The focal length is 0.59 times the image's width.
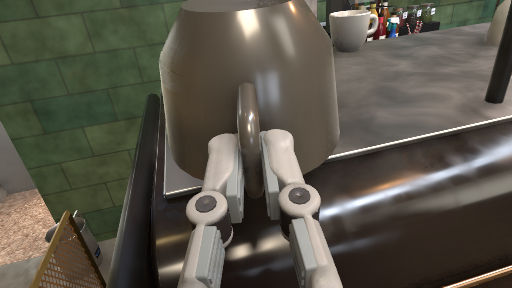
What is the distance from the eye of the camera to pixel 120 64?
1188 mm

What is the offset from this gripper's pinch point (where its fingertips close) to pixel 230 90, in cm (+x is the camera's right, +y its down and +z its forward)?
(-1.0, -3.1, 1.2)

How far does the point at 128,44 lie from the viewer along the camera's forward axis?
1.164 meters

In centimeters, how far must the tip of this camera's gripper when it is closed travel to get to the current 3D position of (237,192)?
2.2

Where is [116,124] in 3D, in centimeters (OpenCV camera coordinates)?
(-58.7, -8.2, 128.7)

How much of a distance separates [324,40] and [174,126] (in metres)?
0.087

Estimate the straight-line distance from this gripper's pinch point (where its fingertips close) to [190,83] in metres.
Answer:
0.048

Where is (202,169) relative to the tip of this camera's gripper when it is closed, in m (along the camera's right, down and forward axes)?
(-0.026, 0.005, 0.037)

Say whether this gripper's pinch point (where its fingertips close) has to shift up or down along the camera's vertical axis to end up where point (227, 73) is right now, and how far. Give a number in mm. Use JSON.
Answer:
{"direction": "up", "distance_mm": 38}

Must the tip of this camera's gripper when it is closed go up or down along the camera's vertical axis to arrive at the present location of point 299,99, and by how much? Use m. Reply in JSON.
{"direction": "up", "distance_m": 0.028}

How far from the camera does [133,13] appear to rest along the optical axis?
1.123m

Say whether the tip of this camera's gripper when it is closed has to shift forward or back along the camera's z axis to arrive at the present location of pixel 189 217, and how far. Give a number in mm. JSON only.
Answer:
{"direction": "back", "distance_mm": 28}

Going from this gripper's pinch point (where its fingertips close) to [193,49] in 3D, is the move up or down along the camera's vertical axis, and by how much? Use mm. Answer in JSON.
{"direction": "up", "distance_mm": 50}

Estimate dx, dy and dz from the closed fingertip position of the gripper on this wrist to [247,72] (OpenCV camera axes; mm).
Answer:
(-2, -38, 9)

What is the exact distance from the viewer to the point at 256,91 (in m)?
0.132

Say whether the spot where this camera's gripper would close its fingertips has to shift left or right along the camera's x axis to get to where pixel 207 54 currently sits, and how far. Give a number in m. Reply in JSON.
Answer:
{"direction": "left", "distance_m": 0.019}

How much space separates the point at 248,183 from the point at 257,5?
0.079m

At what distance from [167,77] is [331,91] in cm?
8.3

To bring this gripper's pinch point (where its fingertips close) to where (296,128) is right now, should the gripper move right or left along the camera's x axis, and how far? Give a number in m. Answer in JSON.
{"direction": "right", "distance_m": 0.021}

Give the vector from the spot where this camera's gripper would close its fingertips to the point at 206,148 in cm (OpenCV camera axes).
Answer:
(-2.3, -0.6, 2.9)
